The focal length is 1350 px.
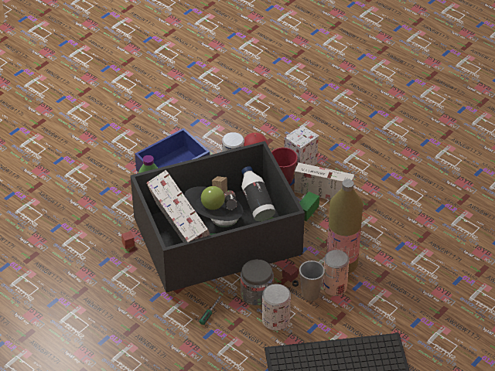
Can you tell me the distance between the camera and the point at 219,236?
3573 millimetres

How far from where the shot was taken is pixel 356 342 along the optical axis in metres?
3.514

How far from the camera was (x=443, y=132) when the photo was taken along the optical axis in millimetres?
4102

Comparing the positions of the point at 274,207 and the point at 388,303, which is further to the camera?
the point at 274,207

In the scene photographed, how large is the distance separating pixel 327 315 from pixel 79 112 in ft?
3.583

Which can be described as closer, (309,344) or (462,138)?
(309,344)

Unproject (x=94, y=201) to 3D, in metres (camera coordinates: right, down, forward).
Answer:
(-0.442, 0.046, 3.898)

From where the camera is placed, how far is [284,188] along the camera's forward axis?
12.229 ft

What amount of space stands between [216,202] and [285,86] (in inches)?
28.18

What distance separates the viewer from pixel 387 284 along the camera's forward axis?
3.676 m

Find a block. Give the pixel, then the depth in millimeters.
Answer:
[220,183], 3745 millimeters

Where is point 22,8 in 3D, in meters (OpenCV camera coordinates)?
(-0.759, -0.595, 4.532)

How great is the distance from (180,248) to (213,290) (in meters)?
0.182

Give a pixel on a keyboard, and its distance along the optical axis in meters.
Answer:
(340,355), 3.484 meters

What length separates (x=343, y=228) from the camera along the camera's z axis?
3.571 m

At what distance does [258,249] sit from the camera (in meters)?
3.668

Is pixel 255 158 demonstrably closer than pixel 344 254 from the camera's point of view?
No

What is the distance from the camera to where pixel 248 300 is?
142.15 inches

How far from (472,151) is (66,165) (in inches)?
47.84
